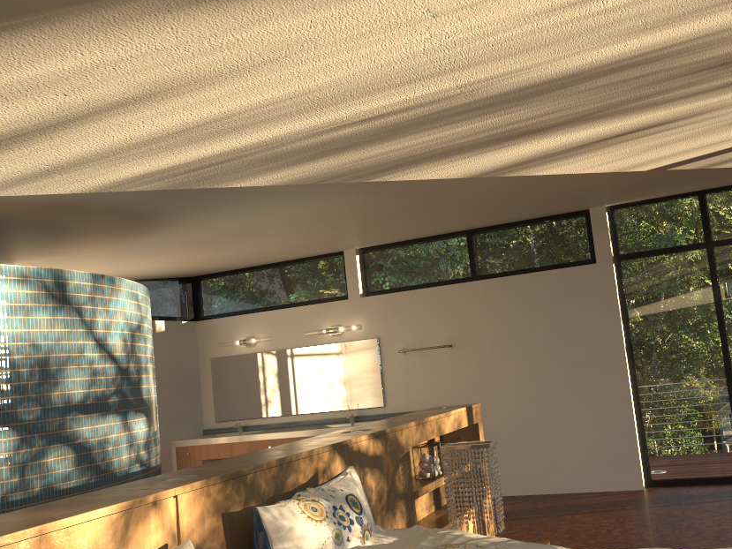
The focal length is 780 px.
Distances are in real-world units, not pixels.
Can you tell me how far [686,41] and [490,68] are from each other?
0.77 metres

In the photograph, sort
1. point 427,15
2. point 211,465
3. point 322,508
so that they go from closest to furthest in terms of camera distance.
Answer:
point 427,15 < point 322,508 < point 211,465

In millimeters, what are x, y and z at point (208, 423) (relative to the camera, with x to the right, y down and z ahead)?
(-1655, 1572, 8374)

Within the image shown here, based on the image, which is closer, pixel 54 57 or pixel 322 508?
pixel 54 57

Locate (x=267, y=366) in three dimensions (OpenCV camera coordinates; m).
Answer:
(-1.00, 0.95, 8.09)

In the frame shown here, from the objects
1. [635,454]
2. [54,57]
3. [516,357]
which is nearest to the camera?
[54,57]

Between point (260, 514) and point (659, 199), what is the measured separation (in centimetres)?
543

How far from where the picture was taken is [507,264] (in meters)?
7.22

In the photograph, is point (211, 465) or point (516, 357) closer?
point (211, 465)

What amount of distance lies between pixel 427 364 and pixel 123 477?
4511mm

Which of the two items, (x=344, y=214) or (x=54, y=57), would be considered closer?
(x=54, y=57)

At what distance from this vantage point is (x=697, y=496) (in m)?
5.94

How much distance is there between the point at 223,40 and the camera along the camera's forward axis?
2.01m

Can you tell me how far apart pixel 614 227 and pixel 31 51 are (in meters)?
5.80

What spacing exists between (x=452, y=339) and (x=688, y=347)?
2099 mm

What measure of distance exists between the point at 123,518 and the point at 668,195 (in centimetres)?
582

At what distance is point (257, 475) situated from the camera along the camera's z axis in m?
2.51

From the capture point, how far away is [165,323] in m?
8.09

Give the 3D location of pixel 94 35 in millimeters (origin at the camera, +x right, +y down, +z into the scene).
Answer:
(-627, -555, 1866)

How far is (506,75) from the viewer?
2643mm

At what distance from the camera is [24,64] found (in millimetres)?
1921

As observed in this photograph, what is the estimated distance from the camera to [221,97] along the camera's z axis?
2.32m

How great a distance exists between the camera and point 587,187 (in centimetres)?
500
